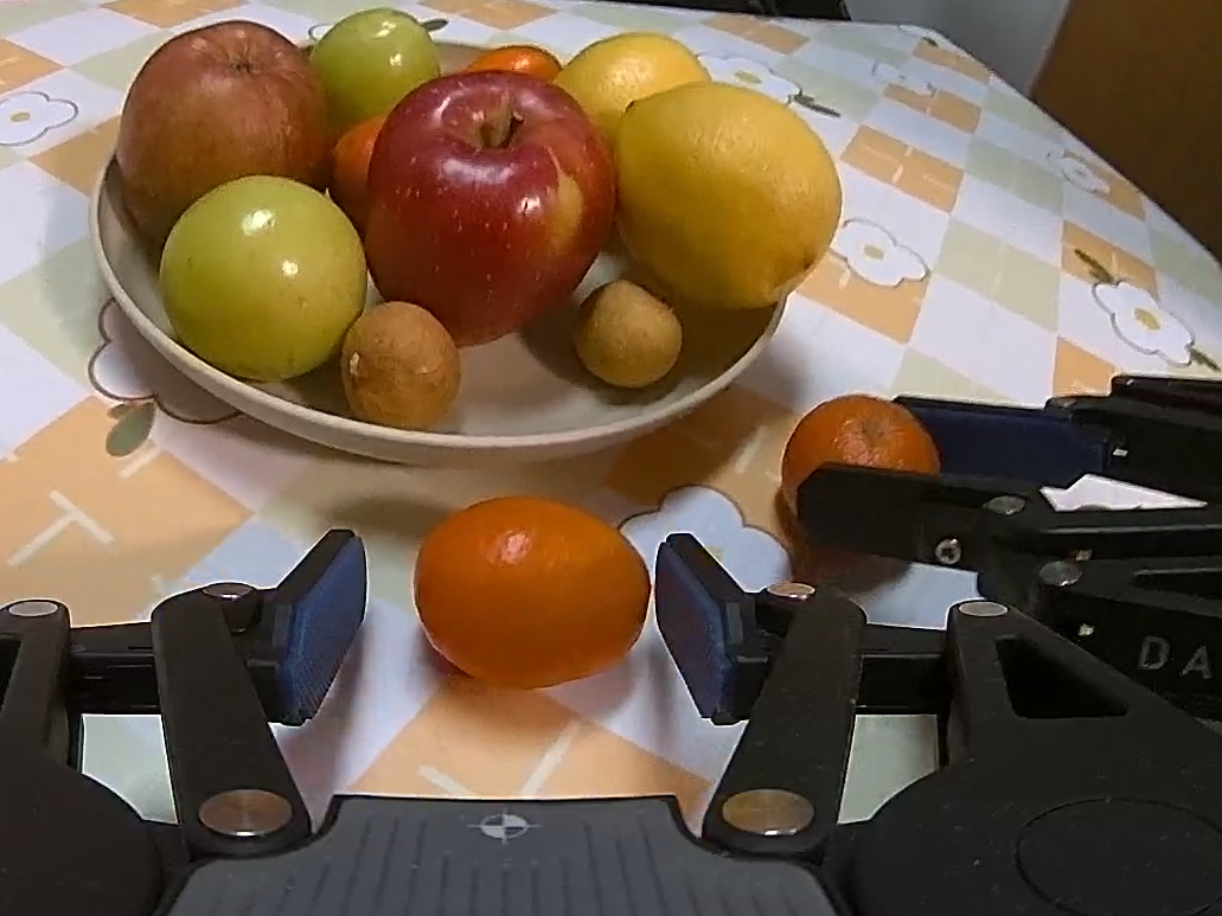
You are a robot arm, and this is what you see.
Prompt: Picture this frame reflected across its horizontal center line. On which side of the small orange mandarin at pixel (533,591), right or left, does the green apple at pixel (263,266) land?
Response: left

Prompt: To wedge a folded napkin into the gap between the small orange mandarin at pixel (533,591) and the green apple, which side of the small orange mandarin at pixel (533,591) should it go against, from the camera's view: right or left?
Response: left

